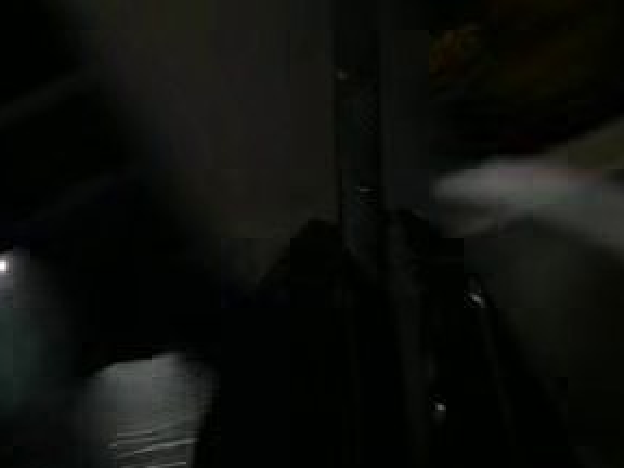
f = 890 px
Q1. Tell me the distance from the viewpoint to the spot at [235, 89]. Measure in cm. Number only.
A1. 24.6

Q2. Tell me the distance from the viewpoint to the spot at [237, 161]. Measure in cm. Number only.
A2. 26.5

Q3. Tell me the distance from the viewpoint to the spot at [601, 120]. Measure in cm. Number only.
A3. 33.8

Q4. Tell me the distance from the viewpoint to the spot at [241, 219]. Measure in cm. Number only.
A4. 28.2

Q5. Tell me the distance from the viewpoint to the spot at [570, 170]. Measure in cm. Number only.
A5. 33.2

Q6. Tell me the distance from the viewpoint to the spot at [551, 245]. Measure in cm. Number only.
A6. 32.1

